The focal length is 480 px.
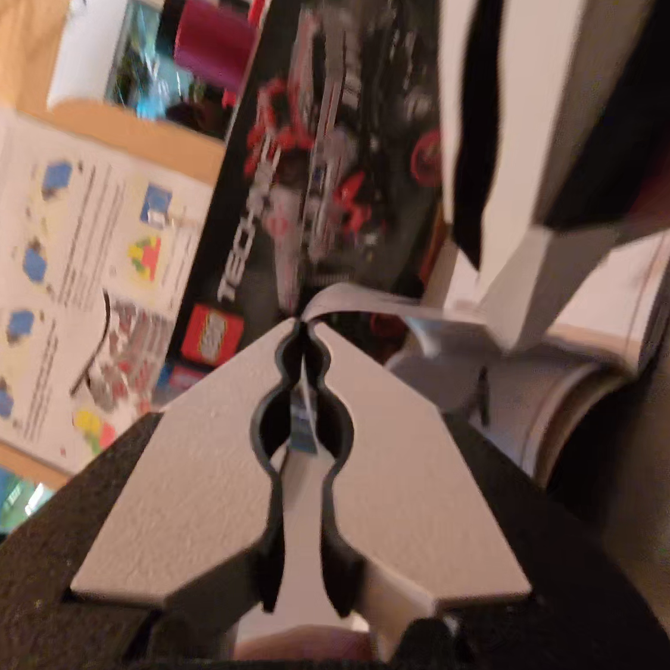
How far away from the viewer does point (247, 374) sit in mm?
107

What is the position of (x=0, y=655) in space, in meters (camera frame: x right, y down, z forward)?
(-0.040, 0.038, 0.052)

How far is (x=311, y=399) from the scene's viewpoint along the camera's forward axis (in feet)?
0.81

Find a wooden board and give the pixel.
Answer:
(10, 30)

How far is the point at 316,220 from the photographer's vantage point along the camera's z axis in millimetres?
281

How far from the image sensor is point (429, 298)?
303 millimetres

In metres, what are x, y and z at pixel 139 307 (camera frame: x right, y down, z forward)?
(-0.167, -0.022, 0.397)

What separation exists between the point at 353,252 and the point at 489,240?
187 mm

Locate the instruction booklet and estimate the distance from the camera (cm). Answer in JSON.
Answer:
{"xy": [598, 361], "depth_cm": 16.0}

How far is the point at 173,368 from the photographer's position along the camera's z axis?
0.28 metres

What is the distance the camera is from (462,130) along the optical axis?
126mm

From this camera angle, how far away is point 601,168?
7.3 cm

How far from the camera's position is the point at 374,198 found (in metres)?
0.29
